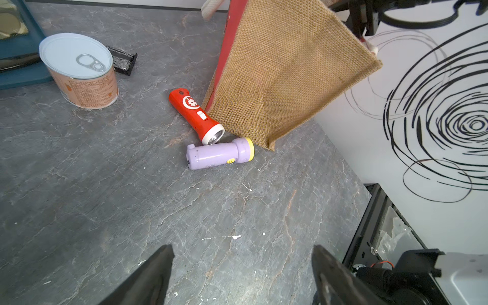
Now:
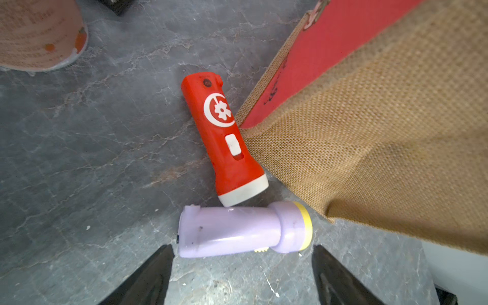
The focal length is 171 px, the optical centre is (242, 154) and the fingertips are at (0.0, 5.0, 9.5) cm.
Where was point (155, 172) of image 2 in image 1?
[167, 140]
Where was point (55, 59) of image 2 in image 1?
[110, 100]
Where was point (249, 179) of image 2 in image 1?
[213, 125]
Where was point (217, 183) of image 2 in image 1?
[199, 136]
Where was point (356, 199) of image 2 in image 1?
[275, 128]
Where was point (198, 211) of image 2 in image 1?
[194, 147]
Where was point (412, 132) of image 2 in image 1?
[267, 81]
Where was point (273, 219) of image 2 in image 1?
[232, 145]
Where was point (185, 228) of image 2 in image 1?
[190, 154]
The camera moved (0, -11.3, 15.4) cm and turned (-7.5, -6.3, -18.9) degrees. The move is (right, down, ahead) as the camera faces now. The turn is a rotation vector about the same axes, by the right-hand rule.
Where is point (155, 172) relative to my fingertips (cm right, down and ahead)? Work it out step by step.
Same point in image 1: (167, 140)
Lens distortion: small
Corrected for the turn = (167, 140) rotated by (7.5, 6.3, 18.9) degrees = (198, 98)
Disparity in y = 98 - 172 = -74 px
Pixels from centre = 98 - 154 = -56 px
Depth = (focal length * move down - pixels from centre * move ahead) / disparity = (171 * (-11.3) - (-56) * 15.4) / (-74) = (-1932.3 - (-862.4)) / (-74) = -1069.9 / (-74) = 14.5 cm
Right of the camera = (x - centre x) * depth / focal length = (155 - 242) * 14.5 / 171 = -7.4 cm
Down from the camera = (y - centre y) * depth / focal length = (172 - 154) * 14.5 / 171 = 1.5 cm
From the fingertips = (right, down, depth) - fingertips = (-7.4, 1.5, 14.5) - (0.0, 5.0, 9.5) = (-7.4, -3.5, 5.0) cm
Would the fingertips close on that exact spot? no
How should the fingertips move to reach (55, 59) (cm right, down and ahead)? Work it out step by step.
Same point in image 1: (110, 100)
Lens distortion: small
Corrected for the turn = (110, 100) rotated by (7.5, 6.3, 18.9) degrees = (157, 42)
Disparity in x = 157 - 55 = 102 px
Pixels from centre = 157 - 242 = -85 px
Depth = (focal length * move right - pixels from centre * move ahead) / disparity = (171 * 0 - (-85) * 15.4) / 102 = (0 - (-1309)) / 102 = 1309 / 102 = 12.8 cm
Right of the camera ~ -14.1 cm
Down from the camera ~ -6.7 cm
From the fingertips = (right, down, depth) - fingertips = (-14.1, -6.7, 12.8) - (0.0, 5.0, 9.5) = (-14.1, -11.7, 3.3) cm
Would the fingertips close on that exact spot? no
